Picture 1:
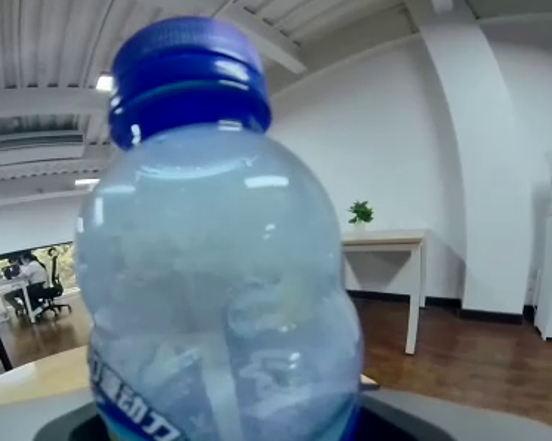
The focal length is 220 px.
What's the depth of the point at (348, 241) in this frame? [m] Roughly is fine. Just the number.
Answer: 1.4
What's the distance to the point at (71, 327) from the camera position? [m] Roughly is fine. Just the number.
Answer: 1.9
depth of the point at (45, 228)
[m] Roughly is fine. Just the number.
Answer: 3.4
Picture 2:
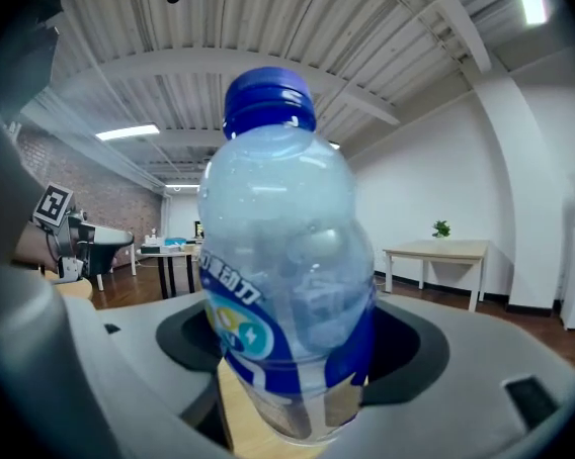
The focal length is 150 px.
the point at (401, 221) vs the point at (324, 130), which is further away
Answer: point at (324, 130)
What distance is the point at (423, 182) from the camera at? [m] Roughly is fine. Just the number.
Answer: 1.7
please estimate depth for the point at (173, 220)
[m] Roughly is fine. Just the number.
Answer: 4.3
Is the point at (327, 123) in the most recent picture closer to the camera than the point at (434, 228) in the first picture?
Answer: nope
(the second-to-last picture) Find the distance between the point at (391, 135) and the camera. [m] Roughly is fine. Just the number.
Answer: 2.2
